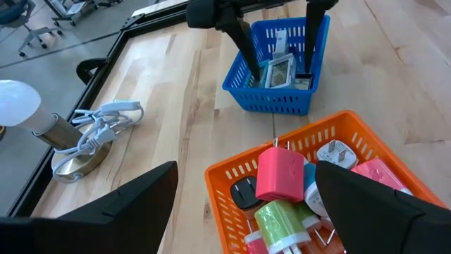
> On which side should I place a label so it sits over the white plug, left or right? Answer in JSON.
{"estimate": "right"}
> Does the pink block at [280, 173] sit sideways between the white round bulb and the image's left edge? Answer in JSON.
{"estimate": "no"}
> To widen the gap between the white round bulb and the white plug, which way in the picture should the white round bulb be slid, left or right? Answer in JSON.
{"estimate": "left"}
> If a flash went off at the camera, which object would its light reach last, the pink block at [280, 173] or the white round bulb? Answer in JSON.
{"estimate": "the white round bulb"}
